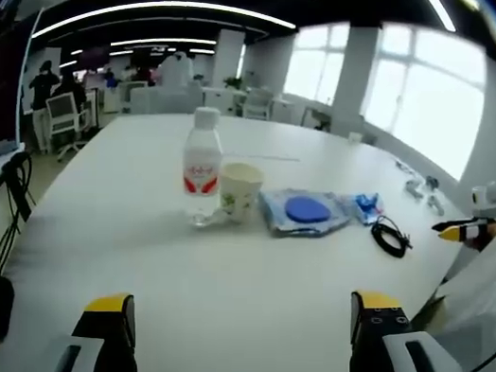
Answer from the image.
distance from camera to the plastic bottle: 24.8 cm
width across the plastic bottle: 4.8 cm
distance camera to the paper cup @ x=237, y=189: 29.6 cm
